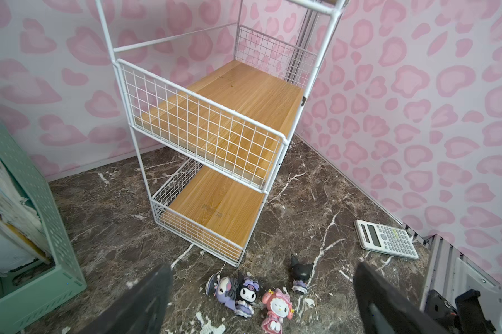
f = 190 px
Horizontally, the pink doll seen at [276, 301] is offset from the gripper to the right.
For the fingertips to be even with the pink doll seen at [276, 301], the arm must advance five inches.
